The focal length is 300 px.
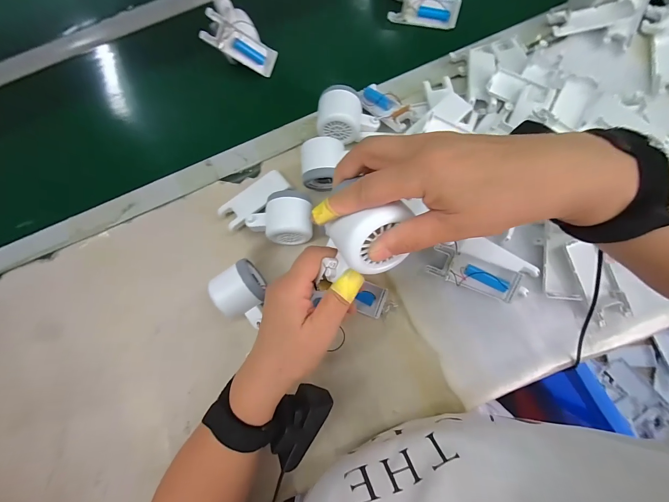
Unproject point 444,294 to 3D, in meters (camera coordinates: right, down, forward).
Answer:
(0.144, 0.056, 0.392)

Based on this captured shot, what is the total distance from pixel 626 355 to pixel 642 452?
1.686ft

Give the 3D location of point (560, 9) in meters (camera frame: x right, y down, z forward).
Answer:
(0.337, -0.360, 0.446)

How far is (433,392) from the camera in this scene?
0.348 metres

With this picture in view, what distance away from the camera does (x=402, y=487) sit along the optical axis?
0.219m

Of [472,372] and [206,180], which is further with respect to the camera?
[206,180]

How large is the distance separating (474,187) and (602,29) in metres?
0.486

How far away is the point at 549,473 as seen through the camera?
0.625ft

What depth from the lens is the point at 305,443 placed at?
0.881 feet

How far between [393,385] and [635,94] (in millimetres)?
499

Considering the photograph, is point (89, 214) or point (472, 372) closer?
point (472, 372)

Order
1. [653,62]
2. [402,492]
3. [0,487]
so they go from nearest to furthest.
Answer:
[402,492] → [0,487] → [653,62]

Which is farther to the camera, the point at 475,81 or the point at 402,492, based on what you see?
the point at 475,81

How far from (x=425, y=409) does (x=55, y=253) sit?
0.528m

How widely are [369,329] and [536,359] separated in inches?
7.78

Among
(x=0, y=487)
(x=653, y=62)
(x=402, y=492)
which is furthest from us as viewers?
(x=653, y=62)

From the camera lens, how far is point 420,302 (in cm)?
40.0

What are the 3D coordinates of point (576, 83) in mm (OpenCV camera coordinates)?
(300, -208, 371)

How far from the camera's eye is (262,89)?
0.680 meters

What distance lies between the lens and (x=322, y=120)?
38.9cm

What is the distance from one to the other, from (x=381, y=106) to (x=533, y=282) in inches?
12.12

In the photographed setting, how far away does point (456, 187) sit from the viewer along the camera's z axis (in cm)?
16.5

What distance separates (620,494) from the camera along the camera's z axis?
6.60 inches
